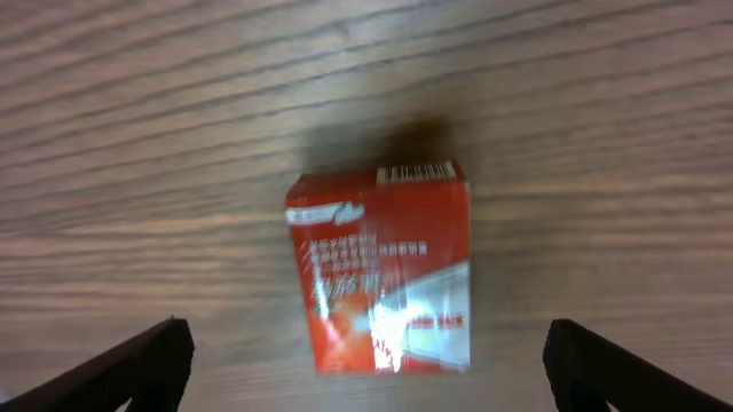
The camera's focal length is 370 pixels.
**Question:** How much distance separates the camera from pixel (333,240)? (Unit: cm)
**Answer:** Relative to the camera, pixel (333,240) sits at a depth of 12.5 centimeters.

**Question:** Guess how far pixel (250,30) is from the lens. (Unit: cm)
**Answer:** Relative to the camera, pixel (250,30) sits at a depth of 14.9 centimeters.

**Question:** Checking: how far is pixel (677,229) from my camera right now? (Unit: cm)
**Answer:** Pixel (677,229) lies at roughly 16.4 centimeters from the camera.

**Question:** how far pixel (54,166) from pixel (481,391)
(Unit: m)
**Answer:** The distance of pixel (54,166) from pixel (481,391) is about 0.245 meters.

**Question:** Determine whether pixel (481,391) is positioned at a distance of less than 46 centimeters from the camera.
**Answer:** yes

